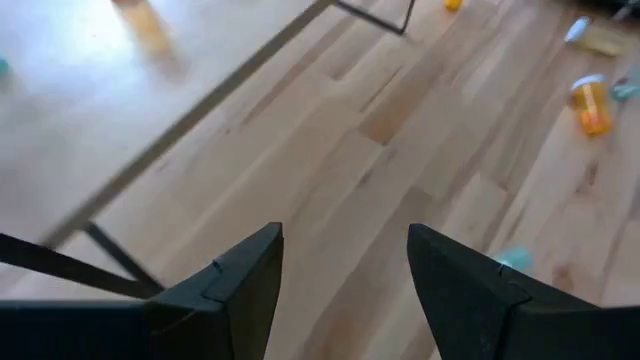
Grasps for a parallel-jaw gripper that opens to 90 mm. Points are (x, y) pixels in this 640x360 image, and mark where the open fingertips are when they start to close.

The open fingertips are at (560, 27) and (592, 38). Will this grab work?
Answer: Yes

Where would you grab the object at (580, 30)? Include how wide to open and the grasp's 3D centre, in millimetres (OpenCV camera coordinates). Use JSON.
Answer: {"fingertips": [[561, 26], [589, 39]], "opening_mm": 36, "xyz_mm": [320, -189, 405]}

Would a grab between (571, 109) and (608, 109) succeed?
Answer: Yes

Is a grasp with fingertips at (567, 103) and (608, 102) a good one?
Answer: Yes

